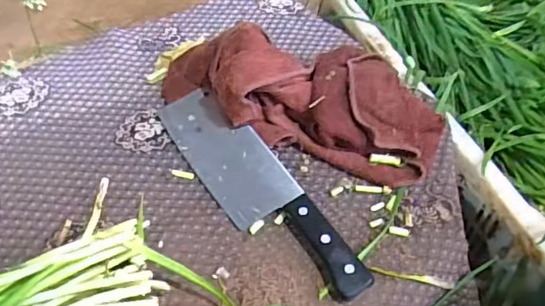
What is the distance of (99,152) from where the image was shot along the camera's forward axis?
484mm

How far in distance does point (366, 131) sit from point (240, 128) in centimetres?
12.0

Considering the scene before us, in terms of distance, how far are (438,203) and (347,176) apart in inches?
3.34

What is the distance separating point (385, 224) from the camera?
0.430 m

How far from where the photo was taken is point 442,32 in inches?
26.31

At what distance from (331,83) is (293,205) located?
134 mm

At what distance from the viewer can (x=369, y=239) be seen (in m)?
0.425

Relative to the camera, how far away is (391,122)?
47.2cm

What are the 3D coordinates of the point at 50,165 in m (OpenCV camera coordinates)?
(-0.210, 0.012, 0.474)

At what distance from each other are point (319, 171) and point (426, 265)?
127mm

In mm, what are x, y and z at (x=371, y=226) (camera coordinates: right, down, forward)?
(85, 64, 432)

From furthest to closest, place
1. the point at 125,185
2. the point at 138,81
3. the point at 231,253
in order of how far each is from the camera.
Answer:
1. the point at 138,81
2. the point at 125,185
3. the point at 231,253

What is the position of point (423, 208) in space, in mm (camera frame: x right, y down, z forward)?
(135, 49, 447)

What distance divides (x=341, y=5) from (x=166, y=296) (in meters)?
0.466

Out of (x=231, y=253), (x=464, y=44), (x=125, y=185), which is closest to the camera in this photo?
(x=231, y=253)

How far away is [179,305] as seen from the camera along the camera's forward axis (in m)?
0.385

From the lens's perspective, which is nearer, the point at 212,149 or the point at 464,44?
the point at 212,149

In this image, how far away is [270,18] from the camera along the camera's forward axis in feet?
2.050

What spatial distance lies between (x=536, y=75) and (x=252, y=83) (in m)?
0.364

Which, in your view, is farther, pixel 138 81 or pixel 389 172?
pixel 138 81

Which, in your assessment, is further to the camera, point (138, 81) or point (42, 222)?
point (138, 81)

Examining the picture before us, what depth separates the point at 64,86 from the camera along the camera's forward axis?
0.544m

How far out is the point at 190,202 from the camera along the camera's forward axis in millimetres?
448
